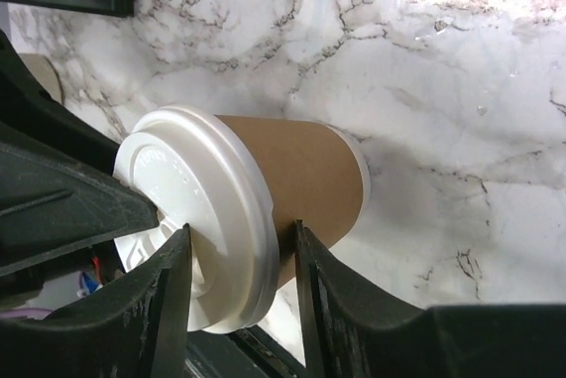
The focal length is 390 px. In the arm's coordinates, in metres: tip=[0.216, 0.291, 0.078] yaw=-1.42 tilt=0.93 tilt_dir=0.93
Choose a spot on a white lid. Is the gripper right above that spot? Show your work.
White lid: at (182, 159)
Going straight down, the gripper lands at: (354, 195)
Offset right in the image ≈ -0.004 m
Offset up in the image ≈ 0.033 m
Image right, in the arm's axes = (cos(yaw), sin(yaw)) = (cos(-1.42), sin(-1.42)) = (0.150, -0.989)
Image up, in the arm's axes = (-sin(yaw), cos(yaw)) = (0.989, 0.150)
Move = offset right · image right + offset up · image up = -0.004 · (0.150, -0.989) + 0.033 · (0.989, 0.150) = (0.032, 0.009) m
New position = tip + move = (0.216, 0.291) + (0.032, 0.009) = (0.248, 0.300) m
Length of the move = √(0.032² + 0.009²) = 0.033 m
Lined up (within 0.02 m)? 0.033 ≥ 0.02, so no
